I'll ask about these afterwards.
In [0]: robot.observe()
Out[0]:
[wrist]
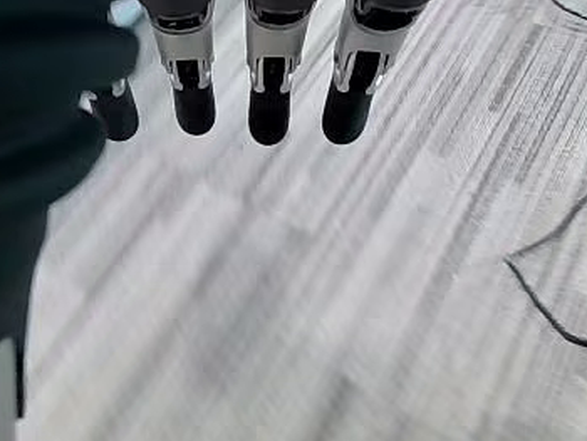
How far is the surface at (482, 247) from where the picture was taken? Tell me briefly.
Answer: Around 654 millimetres.
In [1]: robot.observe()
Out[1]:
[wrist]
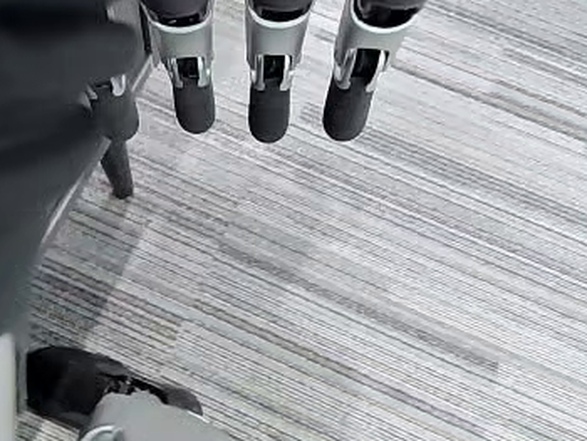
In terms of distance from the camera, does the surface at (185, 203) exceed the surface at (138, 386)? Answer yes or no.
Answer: yes
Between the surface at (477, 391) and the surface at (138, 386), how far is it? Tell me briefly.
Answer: About 347 millimetres, straight-line.
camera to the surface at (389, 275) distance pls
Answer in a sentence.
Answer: The surface at (389, 275) sits about 606 millimetres away.
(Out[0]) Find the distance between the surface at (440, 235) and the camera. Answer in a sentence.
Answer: It's about 664 millimetres away.
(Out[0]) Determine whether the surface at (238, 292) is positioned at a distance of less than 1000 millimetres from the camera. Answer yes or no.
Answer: yes
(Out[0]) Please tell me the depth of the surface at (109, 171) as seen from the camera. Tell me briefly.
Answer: Looks like 743 millimetres.
